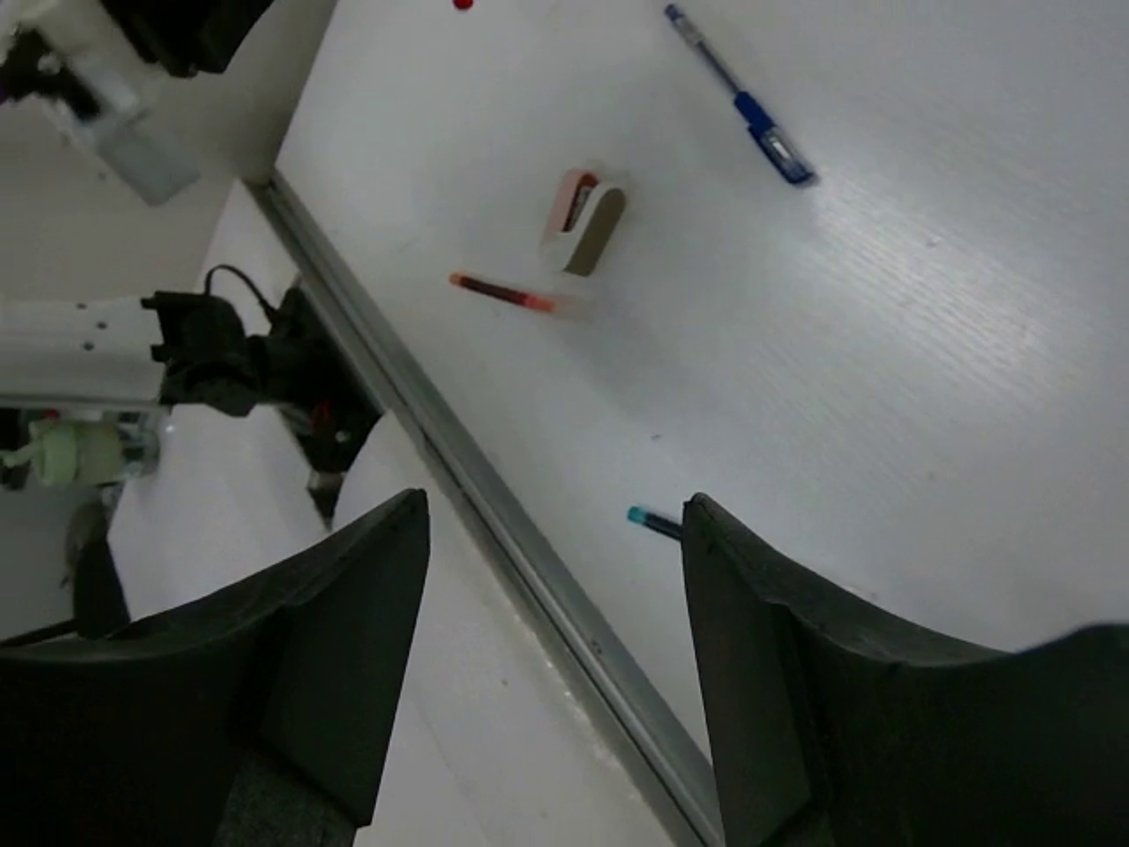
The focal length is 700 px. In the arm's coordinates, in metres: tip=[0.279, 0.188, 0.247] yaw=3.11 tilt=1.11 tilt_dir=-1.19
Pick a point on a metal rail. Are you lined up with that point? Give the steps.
Metal rail: pixel (496, 512)
Going straight down, the gripper lands at: (879, 493)
Error right in the image ≈ -0.266 m
Error up in the image ≈ -0.016 m
Image right, in the arm's axes = (cos(yaw), sin(yaw)) = (cos(3.11), sin(3.11)) = (-1.000, 0.032)
Image up, in the arm's axes = (-sin(yaw), cos(yaw)) = (-0.032, -1.000)
Move = error right * image right + error up * image up = -0.266 * (-1.000, 0.032) + (-0.016) * (-0.032, -1.000) = (0.267, 0.007) m
Goal = tip + move = (0.279, 0.188) + (0.267, 0.007) = (0.546, 0.195) m
Distance to move = sqrt(0.267^2 + 0.007^2) = 0.267 m
Lined up (within 0.02 m)? 0.267 >= 0.02, so no
